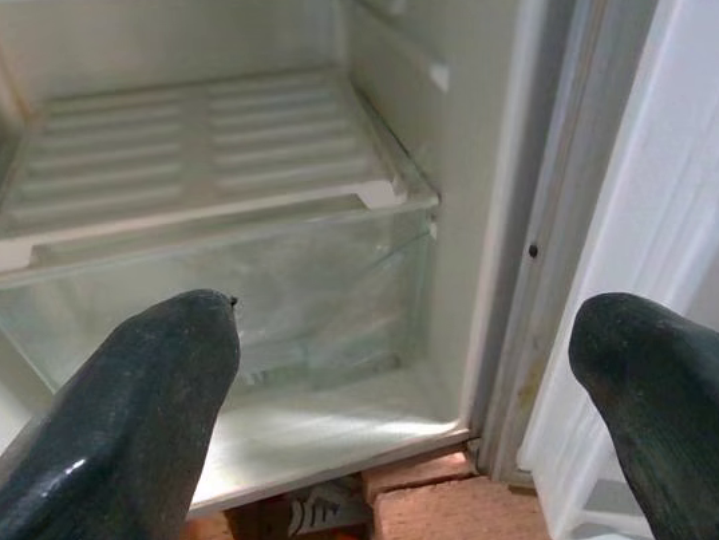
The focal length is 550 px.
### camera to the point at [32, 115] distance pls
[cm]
approximately 54.0 centimetres

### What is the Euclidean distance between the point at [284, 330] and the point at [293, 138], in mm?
approximately 182 millimetres

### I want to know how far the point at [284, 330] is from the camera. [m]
approximately 0.529 metres

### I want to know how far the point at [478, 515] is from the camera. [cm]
approximately 53.1 centimetres

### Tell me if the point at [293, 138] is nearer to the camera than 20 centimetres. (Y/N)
N

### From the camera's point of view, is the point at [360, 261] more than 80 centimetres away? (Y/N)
N

